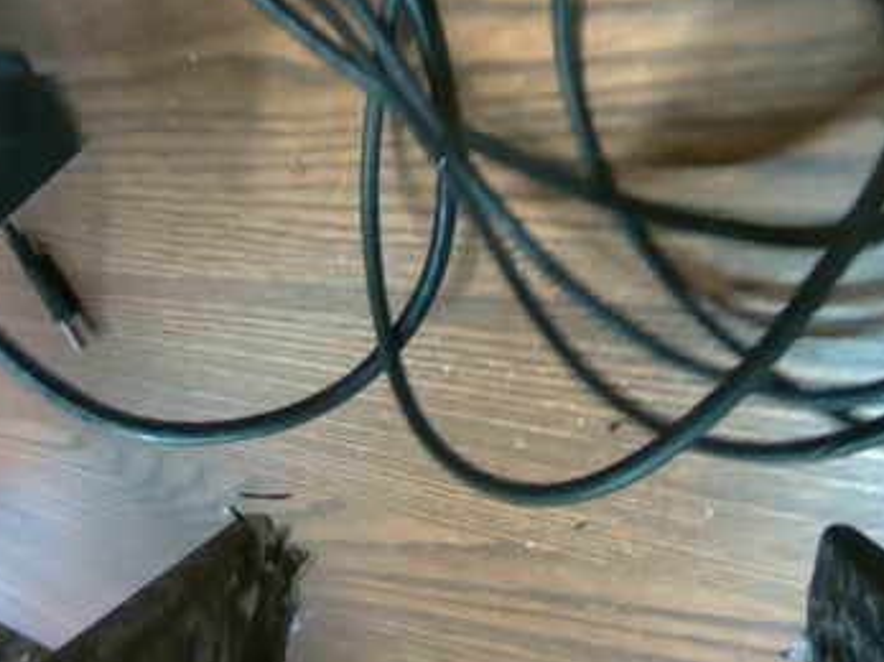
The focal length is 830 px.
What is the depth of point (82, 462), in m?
0.407
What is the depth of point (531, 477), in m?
0.234
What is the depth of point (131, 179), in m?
0.261
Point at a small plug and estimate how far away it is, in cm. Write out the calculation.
Position in the image: (42, 268)
Endpoints: (19, 229), (86, 344)
Apparent size = sqrt((86 - 19)**2 + (344 - 229)**2) = 133 px
Physical size ~ 5.2 cm
Depth = focal length * physical size / apparent size = 830 * 5.2 / 133 = 32.5 cm
